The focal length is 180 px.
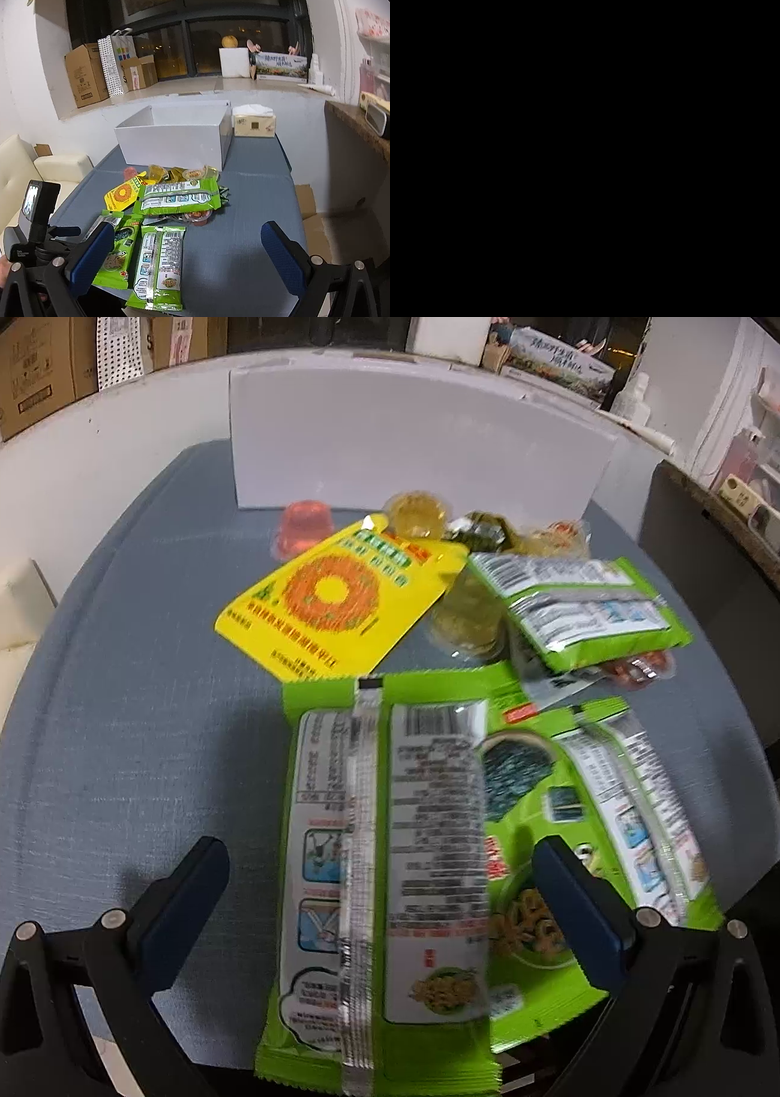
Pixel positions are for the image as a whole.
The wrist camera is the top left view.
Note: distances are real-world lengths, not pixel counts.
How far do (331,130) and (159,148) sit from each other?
72.4 cm

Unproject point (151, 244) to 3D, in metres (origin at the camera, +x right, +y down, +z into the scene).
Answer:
(-0.069, 0.137, 0.252)

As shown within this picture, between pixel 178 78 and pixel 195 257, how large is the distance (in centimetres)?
115.4

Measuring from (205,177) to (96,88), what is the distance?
917mm

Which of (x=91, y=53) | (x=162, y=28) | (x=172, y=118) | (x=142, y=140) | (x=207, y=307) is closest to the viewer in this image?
(x=207, y=307)

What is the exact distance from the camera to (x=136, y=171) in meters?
0.465

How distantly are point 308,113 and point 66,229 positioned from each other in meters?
0.846

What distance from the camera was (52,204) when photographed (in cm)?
16.0

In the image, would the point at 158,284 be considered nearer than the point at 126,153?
Yes

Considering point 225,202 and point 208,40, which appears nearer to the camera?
point 225,202

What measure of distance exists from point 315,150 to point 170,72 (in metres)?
1.031

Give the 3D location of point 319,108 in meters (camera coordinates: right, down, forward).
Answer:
(0.512, -0.215, 0.574)

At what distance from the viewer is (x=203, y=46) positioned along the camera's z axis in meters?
1.010

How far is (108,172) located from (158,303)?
397 millimetres

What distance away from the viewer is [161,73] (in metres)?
1.159

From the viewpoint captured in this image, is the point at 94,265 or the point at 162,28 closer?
the point at 94,265

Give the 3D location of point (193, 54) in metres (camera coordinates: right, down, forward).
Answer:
(-0.001, -0.706, 1.044)

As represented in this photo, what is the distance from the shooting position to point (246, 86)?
68.4cm

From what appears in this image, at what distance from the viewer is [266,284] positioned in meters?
0.186

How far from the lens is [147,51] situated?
1.071 metres

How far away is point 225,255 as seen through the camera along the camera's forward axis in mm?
239

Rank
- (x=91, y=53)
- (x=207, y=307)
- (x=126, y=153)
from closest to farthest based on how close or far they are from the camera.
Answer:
1. (x=207, y=307)
2. (x=126, y=153)
3. (x=91, y=53)

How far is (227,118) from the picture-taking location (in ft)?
1.503
